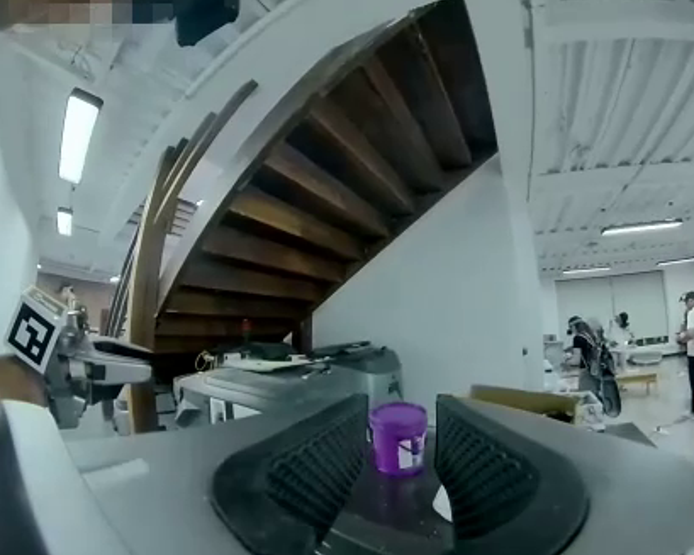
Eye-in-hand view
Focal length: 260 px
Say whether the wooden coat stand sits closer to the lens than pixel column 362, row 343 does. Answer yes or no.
I can't tell, because I don't see any wooden coat stand.
Where in the image can you see the bucket?
column 397, row 438
Going by depth from the camera, is pixel column 589, row 146 the nearer one relative to pixel column 582, row 243? Answer yes or no.
yes
From where this photo was taken, how far away is pixel column 250, row 102 in centimetres? Reply in plain English.
The estimated depth of pixel column 250, row 102 from the camera is 116 centimeters.
